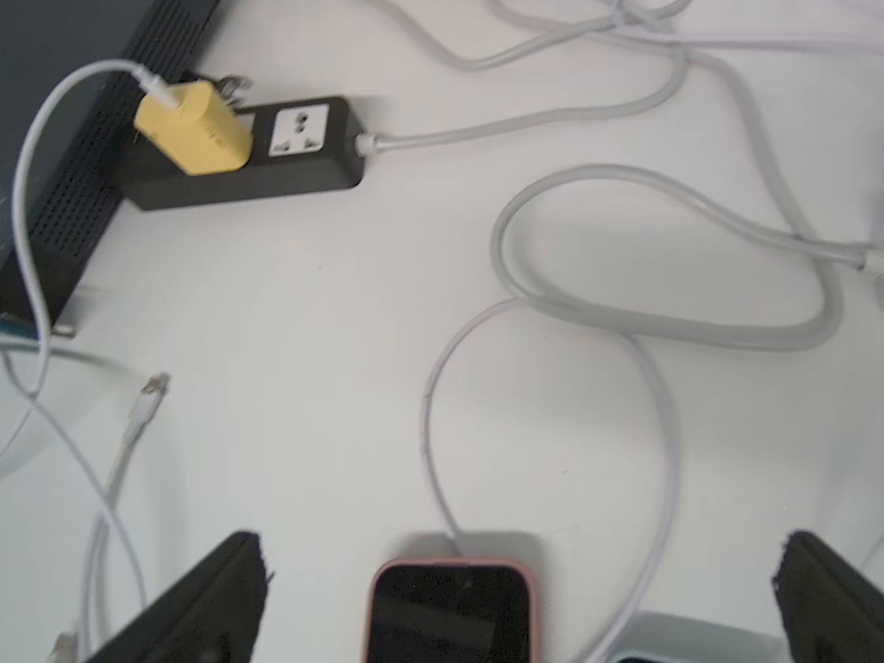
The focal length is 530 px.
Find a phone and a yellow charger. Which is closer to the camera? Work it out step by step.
Phone: at (449, 649), depth ~ 22.0 cm
Yellow charger: at (197, 131), depth ~ 29.6 cm
Depths: 22.0 < 29.6
Closer: phone
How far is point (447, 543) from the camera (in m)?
0.25
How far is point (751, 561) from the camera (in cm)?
23.3
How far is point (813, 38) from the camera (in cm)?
35.7
